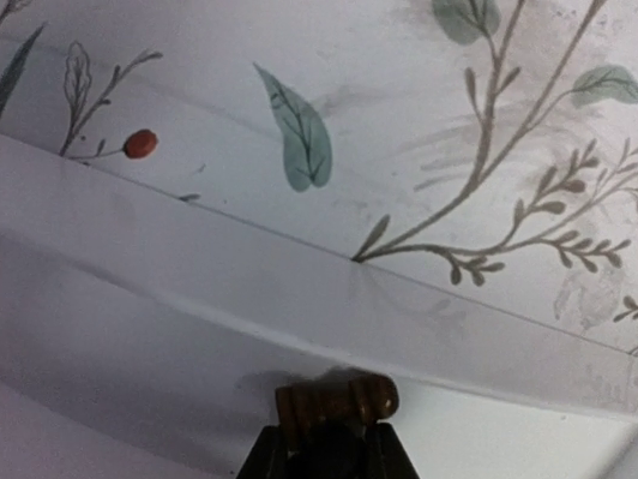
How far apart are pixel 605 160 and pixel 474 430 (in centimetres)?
7.9

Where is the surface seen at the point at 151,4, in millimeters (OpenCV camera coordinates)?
(-34, -47, 69)

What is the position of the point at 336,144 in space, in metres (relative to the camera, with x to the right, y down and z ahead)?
(0.003, -0.019, 0.079)

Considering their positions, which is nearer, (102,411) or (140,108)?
(140,108)

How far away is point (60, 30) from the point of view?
70mm

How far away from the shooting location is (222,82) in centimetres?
7.5

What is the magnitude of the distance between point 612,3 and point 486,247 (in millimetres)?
67

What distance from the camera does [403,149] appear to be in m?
0.08

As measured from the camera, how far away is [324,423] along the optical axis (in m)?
0.09

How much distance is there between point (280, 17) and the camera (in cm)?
7.1

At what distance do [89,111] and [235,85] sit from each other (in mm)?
33

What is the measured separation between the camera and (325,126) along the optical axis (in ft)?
0.26

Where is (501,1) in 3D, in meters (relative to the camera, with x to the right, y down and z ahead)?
(0.037, -0.049, 0.069)

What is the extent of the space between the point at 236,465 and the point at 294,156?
87mm

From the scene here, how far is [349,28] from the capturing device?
2.81 inches

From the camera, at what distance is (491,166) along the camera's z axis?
80mm

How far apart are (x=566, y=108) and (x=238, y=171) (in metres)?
0.07

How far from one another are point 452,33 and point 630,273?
0.08m

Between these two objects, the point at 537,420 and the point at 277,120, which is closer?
the point at 277,120

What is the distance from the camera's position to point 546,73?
73 millimetres
